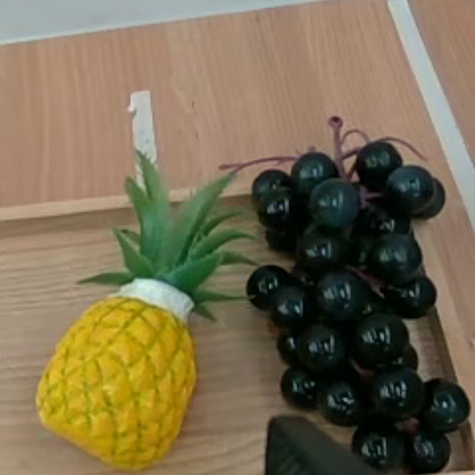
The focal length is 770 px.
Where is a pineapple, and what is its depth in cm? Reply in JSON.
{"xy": [117, 382], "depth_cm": 28.9}
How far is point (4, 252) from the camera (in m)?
0.397
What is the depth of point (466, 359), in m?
0.322
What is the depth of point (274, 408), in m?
0.336
